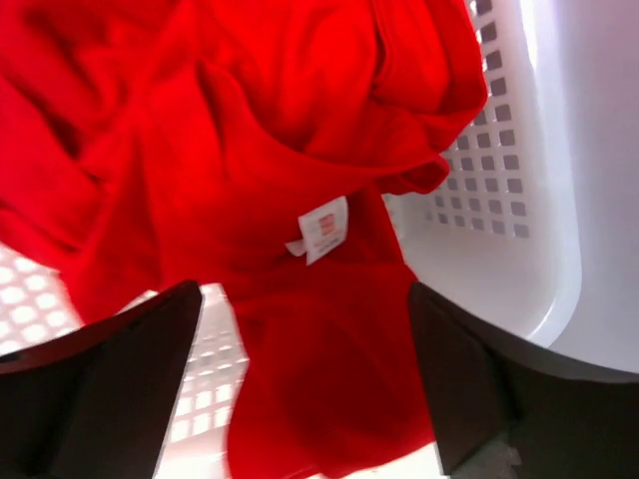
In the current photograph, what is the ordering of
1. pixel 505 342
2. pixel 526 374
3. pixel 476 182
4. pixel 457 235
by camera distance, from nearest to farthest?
pixel 526 374
pixel 505 342
pixel 476 182
pixel 457 235

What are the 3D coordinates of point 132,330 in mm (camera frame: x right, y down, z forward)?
(-46, 21, 95)

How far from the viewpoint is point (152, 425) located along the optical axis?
10.7 cm

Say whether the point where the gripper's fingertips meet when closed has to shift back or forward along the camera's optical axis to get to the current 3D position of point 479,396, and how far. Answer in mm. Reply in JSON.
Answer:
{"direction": "back", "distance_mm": 65}

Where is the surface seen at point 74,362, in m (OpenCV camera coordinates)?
(-0.046, 0.022, 0.073)

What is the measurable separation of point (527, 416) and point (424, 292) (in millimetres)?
66

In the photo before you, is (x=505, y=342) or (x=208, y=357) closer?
(x=505, y=342)

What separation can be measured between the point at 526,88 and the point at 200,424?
0.279 meters

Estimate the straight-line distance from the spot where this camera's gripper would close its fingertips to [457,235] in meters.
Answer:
0.110

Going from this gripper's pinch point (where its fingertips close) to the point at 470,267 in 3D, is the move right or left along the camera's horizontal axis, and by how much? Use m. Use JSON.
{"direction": "right", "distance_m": 0.085}

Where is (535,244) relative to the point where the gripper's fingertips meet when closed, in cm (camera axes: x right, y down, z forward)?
(10.2, -1.7, 2.2)

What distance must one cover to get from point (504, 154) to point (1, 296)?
0.800 ft

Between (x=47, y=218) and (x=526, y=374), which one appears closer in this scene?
(x=526, y=374)

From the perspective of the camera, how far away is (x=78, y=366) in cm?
7.4

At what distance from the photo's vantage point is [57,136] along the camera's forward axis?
0.174m

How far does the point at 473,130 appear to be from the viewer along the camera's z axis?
18.3cm

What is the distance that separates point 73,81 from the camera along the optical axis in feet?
0.557

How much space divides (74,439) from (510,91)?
17.8cm

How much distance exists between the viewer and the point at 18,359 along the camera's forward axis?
0.071 metres

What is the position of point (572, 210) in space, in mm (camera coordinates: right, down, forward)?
(105, -15, 160)

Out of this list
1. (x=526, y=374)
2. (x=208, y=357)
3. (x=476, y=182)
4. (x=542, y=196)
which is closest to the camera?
(x=526, y=374)

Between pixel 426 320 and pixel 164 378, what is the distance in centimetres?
8.2

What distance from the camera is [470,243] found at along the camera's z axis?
20.7cm

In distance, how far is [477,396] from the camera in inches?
3.35

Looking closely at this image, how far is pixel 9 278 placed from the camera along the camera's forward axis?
188 millimetres

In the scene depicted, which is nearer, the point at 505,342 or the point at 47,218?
the point at 505,342

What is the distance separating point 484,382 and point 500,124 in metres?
0.125
